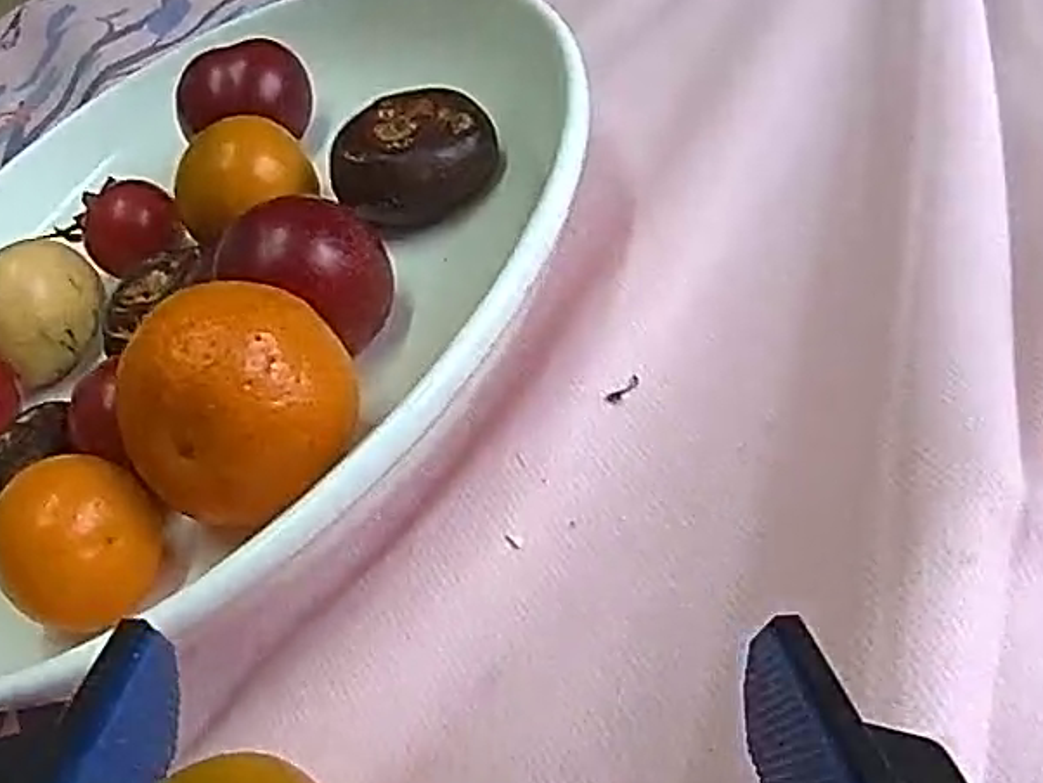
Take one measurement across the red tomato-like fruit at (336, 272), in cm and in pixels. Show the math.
True size ≈ 3.8 cm
Opposite edges: (237, 218), (392, 303)
Apparent size = √((392 − 237)² + (303 − 218)²) = 177 px
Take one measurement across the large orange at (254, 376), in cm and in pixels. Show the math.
True size ≈ 4.5 cm
Opposite edges: (142, 477), (319, 318)
Apparent size = √((319 − 142)² + (477 − 318)²) = 238 px
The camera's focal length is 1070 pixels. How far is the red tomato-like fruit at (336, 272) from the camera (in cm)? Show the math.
Distance from the camera = focal length × true size / apparent size = 1070 × 3.8 / 177 = 23.0 cm
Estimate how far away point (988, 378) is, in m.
0.158
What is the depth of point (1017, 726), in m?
0.122
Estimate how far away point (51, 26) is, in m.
0.627
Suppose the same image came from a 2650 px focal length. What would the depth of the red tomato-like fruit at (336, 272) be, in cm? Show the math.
Distance from the camera = focal length × true size / apparent size = 2650 × 3.8 / 177 = 56.9 cm
